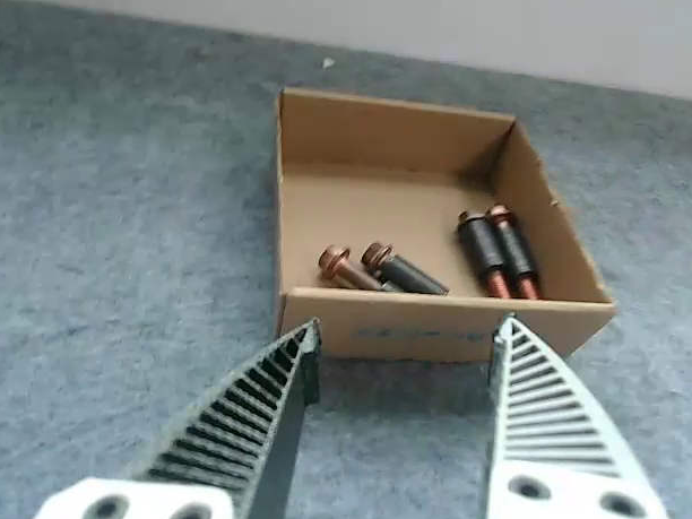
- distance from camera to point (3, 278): 24 cm
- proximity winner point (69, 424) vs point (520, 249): Point (69, 424)
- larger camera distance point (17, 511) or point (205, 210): Point (205, 210)
